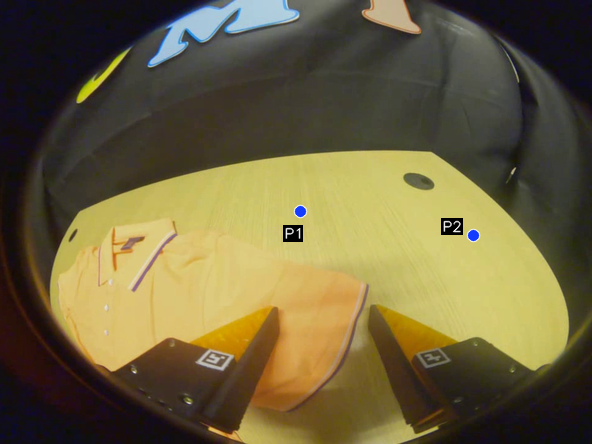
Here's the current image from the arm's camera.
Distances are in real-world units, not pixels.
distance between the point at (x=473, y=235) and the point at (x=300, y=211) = 22.3cm
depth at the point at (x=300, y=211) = 23.2cm
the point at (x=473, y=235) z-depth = 16.7cm
